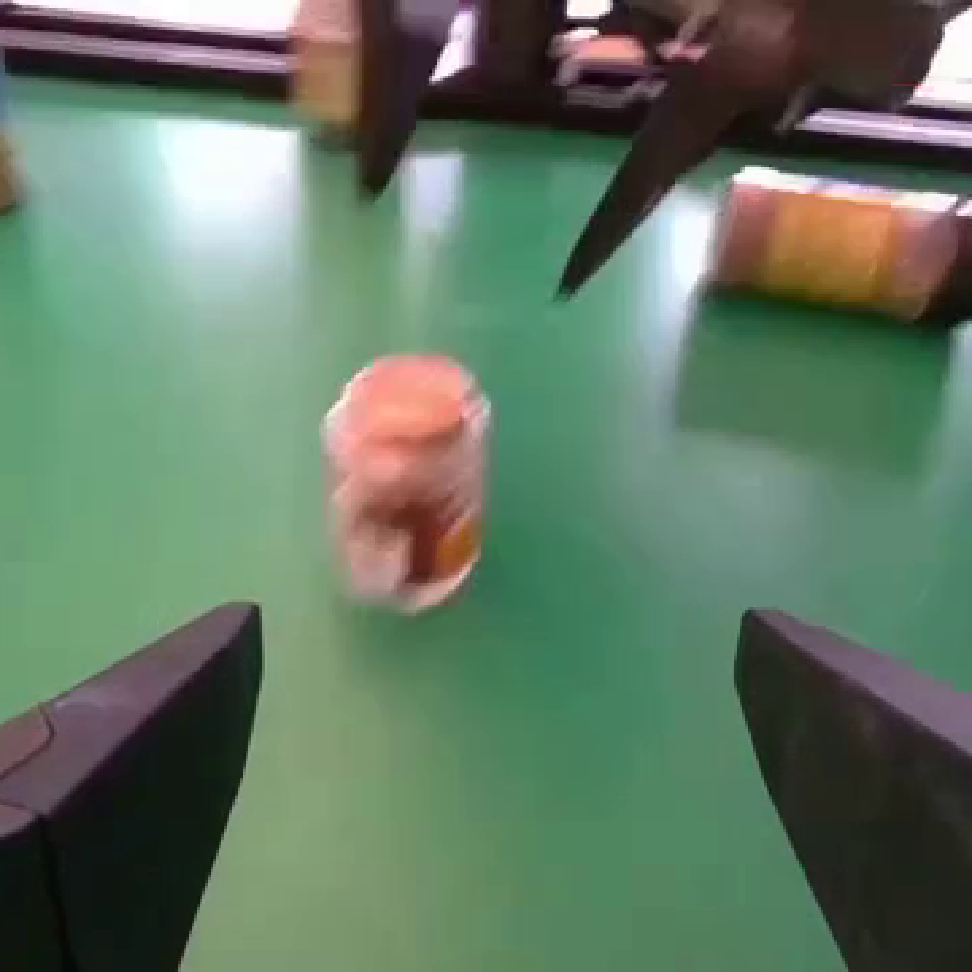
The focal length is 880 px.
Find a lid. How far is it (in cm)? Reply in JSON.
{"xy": [970, 282], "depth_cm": 32.5}
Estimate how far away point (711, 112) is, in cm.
21.1
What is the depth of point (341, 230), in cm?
39.0
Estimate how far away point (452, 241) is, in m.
0.385
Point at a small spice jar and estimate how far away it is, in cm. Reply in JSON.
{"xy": [406, 419], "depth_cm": 20.0}
